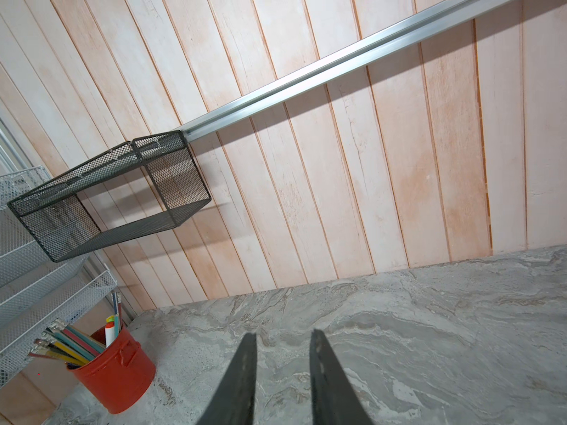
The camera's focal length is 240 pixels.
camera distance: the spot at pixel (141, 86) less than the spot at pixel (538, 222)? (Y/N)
N.
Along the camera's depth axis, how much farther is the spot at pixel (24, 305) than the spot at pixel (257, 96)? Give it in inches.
Roughly 4.8 inches.
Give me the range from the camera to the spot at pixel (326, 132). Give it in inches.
Roughly 16.7 inches.
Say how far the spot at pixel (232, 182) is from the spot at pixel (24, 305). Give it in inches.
Roughly 19.3 inches.
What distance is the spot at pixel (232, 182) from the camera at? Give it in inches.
Roughly 19.8 inches.
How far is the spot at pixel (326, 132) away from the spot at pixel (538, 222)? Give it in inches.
Roughly 15.3 inches.
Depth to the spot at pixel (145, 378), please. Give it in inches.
Roughly 18.2 inches.
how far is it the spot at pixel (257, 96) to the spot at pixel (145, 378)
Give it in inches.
Roughly 20.8 inches.
